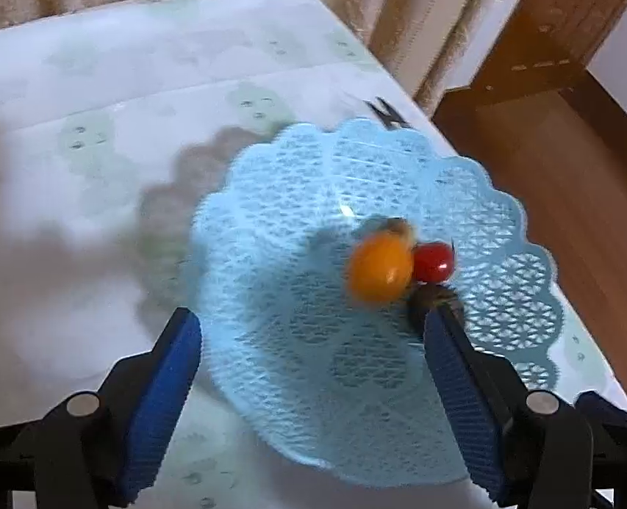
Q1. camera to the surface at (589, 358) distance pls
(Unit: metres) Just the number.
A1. 0.300

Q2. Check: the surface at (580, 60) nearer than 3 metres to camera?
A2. yes

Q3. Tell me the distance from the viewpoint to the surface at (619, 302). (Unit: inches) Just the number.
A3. 54.7

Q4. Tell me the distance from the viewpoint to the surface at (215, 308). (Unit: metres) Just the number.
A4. 0.209

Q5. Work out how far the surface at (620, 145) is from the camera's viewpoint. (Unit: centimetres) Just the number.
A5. 188.9

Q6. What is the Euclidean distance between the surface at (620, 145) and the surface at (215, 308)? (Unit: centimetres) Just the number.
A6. 240.2

